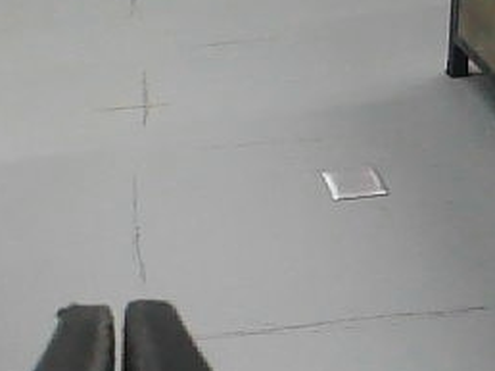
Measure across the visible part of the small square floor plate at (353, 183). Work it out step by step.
Real span ~ 12.0 cm
Endpoints: (326, 186), (383, 180)
Apparent span = sqrt((383 - 326)**2 + (186 - 180)**2) = 57 px
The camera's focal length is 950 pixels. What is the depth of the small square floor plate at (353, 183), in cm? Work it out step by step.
Depth = focal length * real span / apparent span = 950 * 12.0 / 57 = 200.0 cm
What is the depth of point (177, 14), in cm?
315.0
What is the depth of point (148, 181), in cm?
214.1
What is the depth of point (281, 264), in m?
1.785
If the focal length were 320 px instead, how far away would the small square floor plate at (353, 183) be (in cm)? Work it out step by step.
Depth = focal length * real span / apparent span = 320 * 12.0 / 57 = 67.4 cm
